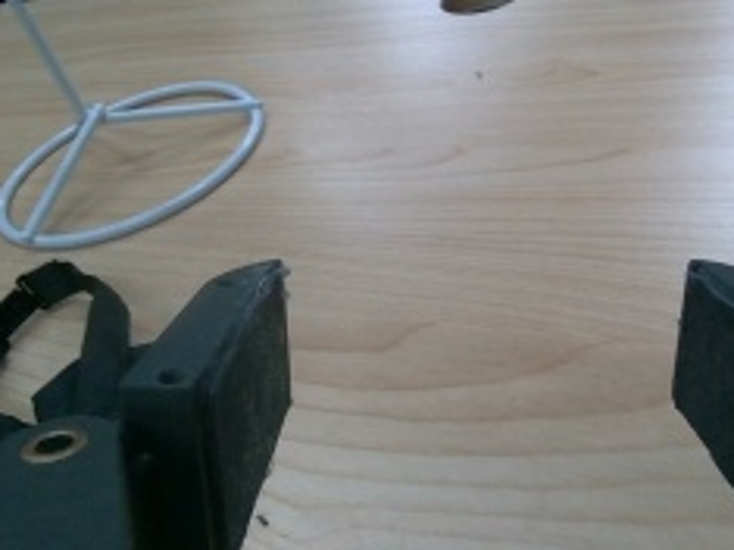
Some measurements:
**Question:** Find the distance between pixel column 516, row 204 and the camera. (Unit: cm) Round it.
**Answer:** 24

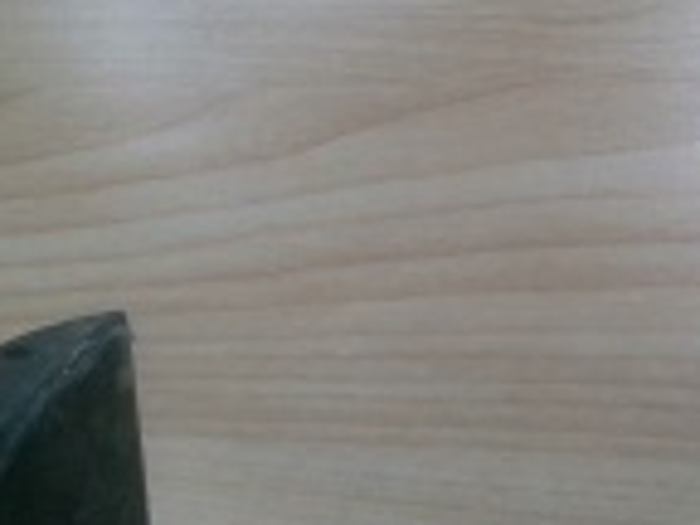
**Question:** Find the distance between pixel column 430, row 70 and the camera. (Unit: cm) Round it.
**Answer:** 21

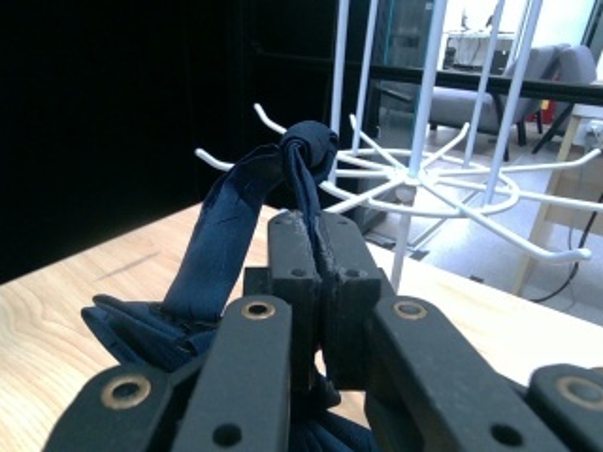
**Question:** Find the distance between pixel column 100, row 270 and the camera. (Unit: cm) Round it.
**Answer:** 47

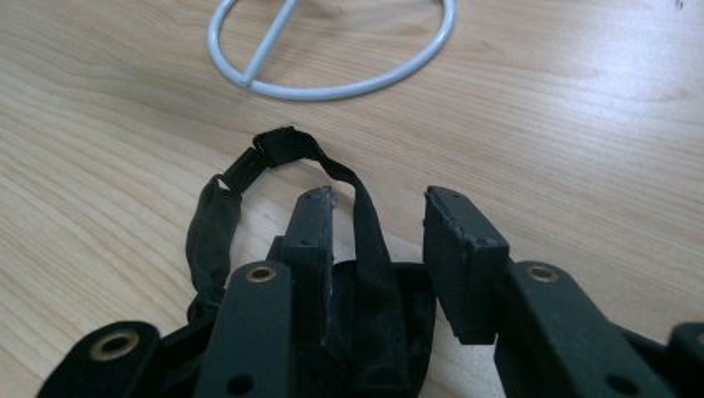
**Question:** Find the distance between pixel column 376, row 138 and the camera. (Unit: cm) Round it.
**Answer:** 15

